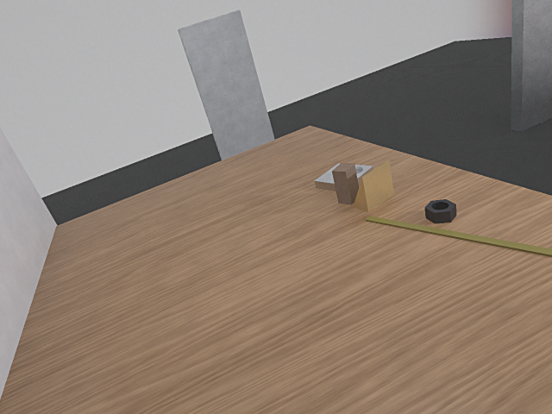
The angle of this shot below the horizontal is 26°.
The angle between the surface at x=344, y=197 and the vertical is 0°.
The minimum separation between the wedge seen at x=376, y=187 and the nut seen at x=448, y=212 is 9 cm.
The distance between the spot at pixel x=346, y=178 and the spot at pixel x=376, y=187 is 6 cm.
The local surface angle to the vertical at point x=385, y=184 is 0°.
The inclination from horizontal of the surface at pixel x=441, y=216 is 89°.
